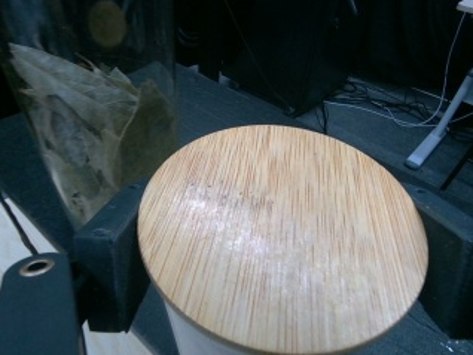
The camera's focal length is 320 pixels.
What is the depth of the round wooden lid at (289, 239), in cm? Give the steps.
Physical size ≈ 6.4 cm
Edge pixels: (139, 239), (426, 239)
Apparent size = 426 − 139 = 287 px
Distance from the camera = focal length × physical size / apparent size = 320 × 6.4 / 287 = 7.1 cm
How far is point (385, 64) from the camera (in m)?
2.019
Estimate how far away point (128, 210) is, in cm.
7.7
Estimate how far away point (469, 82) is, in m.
1.566
